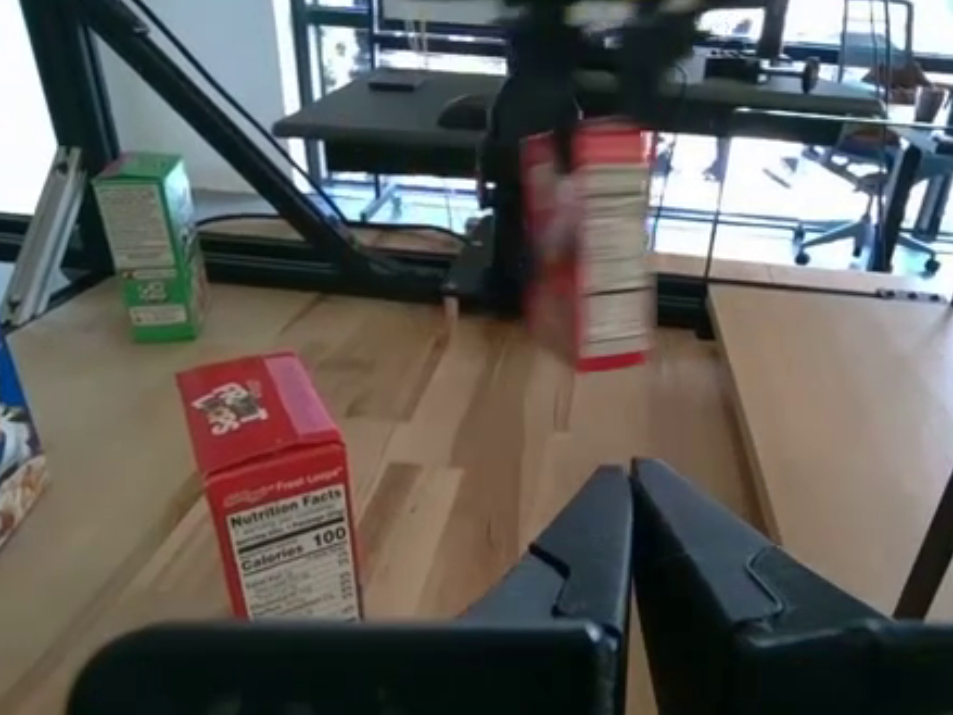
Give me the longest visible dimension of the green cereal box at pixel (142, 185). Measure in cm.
Approximately 13.4 cm.
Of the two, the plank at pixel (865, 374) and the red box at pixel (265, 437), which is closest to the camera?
It's the red box.
